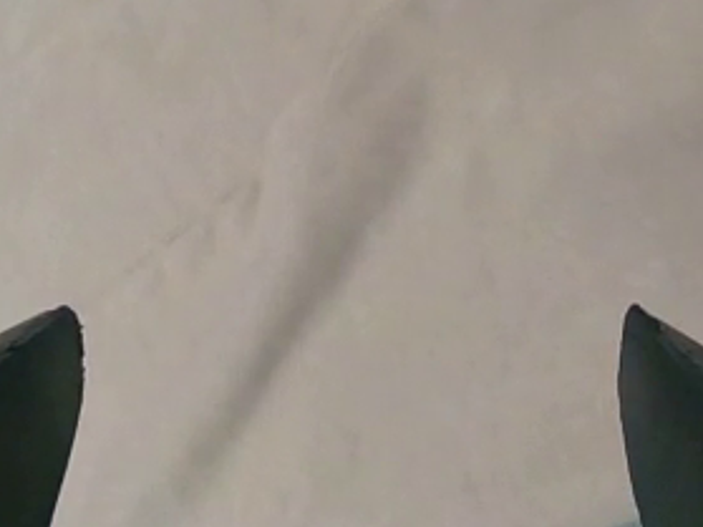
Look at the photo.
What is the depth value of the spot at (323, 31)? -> 253 mm
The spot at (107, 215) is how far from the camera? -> 310 mm
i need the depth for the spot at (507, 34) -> 229 mm
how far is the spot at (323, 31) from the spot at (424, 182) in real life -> 47 mm
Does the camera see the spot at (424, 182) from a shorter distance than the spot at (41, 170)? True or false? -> True
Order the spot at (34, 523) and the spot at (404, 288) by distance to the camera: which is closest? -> The spot at (34, 523)
